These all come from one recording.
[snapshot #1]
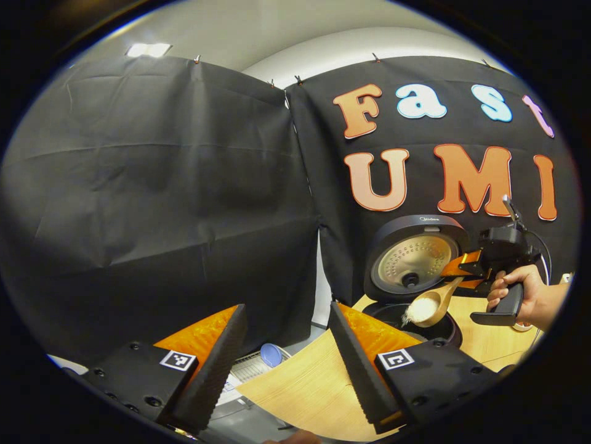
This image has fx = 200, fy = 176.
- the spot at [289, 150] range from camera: 107.3 centimetres
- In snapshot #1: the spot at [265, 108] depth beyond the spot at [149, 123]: 51.5 centimetres
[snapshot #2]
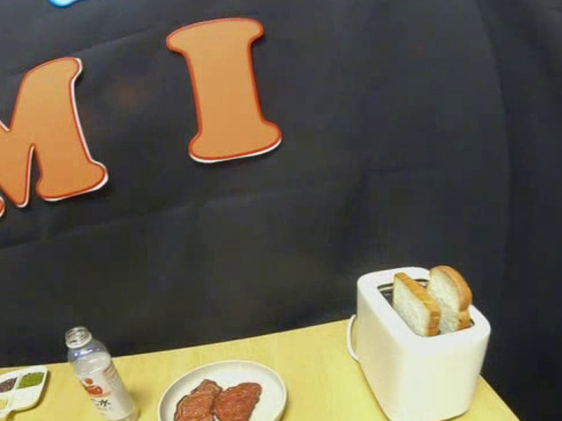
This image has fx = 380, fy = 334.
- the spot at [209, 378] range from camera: 54.7 centimetres
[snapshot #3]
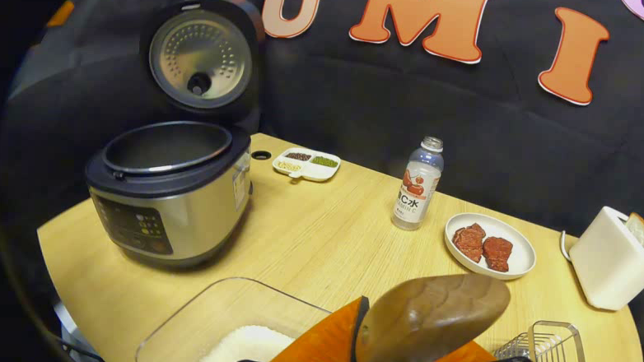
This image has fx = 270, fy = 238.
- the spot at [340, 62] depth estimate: 69.5 centimetres
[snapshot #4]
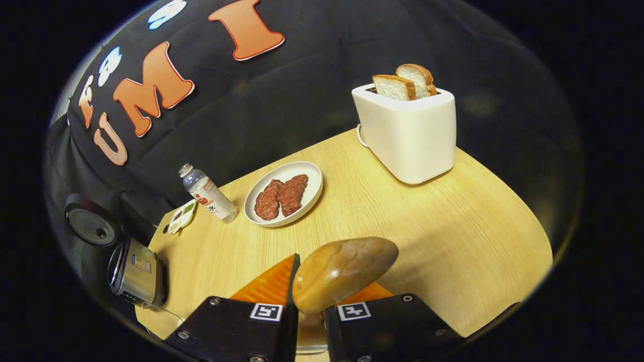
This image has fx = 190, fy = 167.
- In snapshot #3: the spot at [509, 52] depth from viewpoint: 44.9 centimetres
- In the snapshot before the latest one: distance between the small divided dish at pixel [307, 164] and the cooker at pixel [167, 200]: 47.3 centimetres
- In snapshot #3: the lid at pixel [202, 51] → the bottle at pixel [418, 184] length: 44.1 centimetres
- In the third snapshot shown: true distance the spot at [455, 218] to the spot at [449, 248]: 10.4 centimetres
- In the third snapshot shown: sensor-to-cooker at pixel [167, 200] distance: 23.9 centimetres
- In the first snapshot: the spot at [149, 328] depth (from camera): 40.7 centimetres
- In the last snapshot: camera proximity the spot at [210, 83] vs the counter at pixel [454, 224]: the counter at pixel [454, 224]
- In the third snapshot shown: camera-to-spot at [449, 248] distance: 40.9 centimetres
